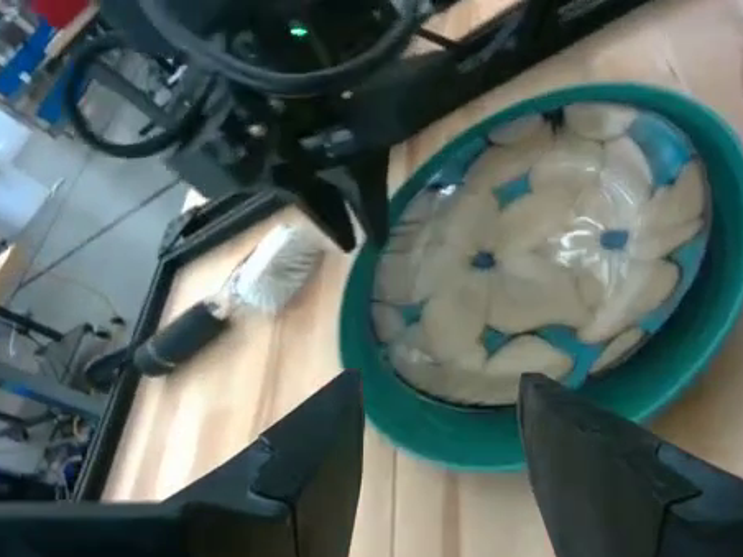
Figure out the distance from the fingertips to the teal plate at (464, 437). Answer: 17.3 cm
